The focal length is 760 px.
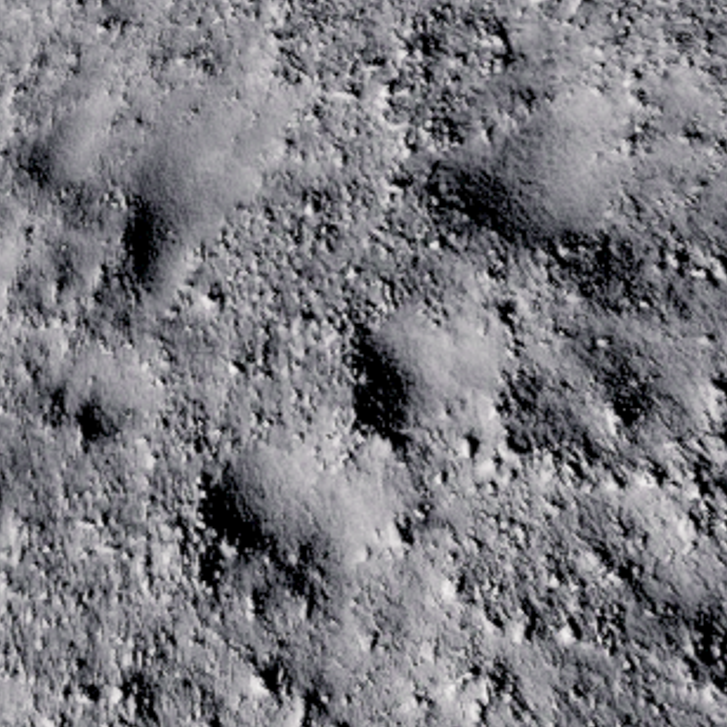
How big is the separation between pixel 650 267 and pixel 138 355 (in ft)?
10.3

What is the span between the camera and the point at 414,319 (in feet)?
13.1

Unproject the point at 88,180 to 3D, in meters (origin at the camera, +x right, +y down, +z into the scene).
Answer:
(-2.13, -1.40, 5.95)

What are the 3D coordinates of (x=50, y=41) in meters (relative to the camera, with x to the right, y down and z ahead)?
(-2.89, -2.97, 7.18)

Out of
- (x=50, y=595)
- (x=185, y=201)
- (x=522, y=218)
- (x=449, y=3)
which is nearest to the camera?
(x=522, y=218)

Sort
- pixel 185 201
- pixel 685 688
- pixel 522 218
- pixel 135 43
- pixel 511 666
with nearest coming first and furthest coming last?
pixel 685 688 → pixel 511 666 → pixel 522 218 → pixel 185 201 → pixel 135 43

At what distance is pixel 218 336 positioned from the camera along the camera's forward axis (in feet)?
15.1

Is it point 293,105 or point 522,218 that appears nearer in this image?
point 522,218

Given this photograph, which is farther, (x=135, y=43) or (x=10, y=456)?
(x=135, y=43)

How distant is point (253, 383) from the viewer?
4332 mm

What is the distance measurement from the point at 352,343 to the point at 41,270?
2928 mm

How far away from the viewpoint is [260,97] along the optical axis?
539 cm

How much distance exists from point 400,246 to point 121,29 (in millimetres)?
3993

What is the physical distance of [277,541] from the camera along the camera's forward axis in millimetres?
3826

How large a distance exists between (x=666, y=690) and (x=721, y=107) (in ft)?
8.83

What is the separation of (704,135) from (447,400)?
1774 millimetres

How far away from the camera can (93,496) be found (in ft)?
14.9

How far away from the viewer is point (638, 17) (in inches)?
163

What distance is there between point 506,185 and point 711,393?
159 centimetres

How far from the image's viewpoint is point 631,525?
10.1 feet

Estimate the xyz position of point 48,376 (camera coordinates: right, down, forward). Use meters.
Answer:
(-2.15, 0.10, 5.21)

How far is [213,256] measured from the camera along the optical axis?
4937mm
